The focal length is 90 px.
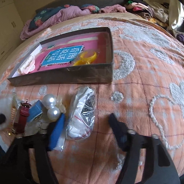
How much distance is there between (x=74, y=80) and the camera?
150 mm

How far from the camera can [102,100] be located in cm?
13.1

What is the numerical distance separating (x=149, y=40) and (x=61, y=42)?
34.3 centimetres

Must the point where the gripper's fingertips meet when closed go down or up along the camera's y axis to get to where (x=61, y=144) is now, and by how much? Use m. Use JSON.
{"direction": "down", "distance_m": 0.033}

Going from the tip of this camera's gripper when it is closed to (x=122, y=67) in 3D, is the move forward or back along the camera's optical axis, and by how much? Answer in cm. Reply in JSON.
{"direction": "forward", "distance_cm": 2.7}

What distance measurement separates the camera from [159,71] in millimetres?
133

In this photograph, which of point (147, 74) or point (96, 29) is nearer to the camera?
point (147, 74)

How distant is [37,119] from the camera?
123 millimetres

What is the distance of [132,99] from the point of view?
11.9 centimetres

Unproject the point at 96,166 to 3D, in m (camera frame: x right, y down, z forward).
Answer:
(0.008, 0.095, 0.080)

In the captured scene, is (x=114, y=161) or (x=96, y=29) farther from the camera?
(x=96, y=29)

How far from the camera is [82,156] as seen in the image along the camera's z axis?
0.09 m

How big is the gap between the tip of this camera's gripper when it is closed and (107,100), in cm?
3.9

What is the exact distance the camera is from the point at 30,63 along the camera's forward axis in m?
0.21

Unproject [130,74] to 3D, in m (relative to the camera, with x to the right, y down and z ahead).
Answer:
(0.068, -0.031, 0.142)

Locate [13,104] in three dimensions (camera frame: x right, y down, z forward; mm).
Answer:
(-194, 30, 149)

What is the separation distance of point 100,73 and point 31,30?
1721 millimetres

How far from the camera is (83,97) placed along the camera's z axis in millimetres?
114

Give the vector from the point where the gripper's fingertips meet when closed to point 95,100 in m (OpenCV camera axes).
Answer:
(0.011, -0.025, 0.006)

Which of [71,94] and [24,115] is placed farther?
[71,94]

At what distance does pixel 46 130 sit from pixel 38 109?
2.40 inches

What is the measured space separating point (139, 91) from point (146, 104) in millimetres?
24

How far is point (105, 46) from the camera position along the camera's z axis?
21.6 cm

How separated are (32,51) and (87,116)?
0.35 meters

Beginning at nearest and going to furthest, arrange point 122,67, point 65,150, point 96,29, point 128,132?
1. point 128,132
2. point 65,150
3. point 122,67
4. point 96,29

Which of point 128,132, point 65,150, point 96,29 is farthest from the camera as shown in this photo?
point 96,29

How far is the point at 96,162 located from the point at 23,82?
237 mm
